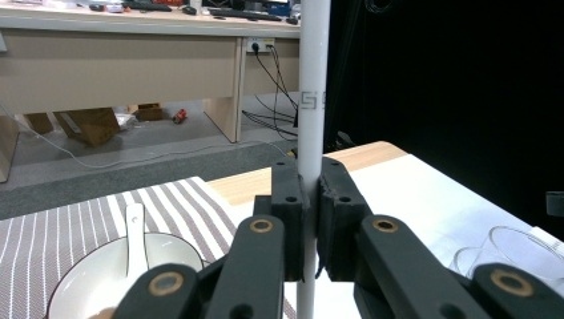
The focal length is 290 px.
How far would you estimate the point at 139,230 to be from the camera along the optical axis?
27.7 centimetres

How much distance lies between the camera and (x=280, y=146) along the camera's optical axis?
1978 millimetres

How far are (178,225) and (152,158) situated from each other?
142.5 centimetres

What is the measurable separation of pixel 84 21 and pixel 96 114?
61.1 centimetres

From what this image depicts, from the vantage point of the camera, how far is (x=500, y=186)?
3.593 feet

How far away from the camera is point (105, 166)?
1.55 metres

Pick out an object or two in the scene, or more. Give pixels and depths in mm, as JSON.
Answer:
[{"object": "chopstick", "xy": [313, 100], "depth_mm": 88}, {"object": "bowl", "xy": [93, 282], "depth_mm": 254}]

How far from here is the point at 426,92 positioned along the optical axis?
1273mm

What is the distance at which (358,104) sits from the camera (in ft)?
5.33

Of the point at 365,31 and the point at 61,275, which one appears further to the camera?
the point at 365,31

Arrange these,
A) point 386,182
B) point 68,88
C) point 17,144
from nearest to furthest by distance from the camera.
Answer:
point 386,182, point 68,88, point 17,144

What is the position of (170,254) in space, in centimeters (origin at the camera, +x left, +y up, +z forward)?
(10.7, -9.2, 27.8)

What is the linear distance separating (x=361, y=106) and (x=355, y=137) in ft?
0.65

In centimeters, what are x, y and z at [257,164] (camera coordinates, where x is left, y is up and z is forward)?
(14.5, -2.6, 176.0)

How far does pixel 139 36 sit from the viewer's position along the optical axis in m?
1.33

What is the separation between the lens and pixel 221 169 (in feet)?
5.47

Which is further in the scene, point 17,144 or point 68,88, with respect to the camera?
point 17,144

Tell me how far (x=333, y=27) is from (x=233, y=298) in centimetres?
162.4
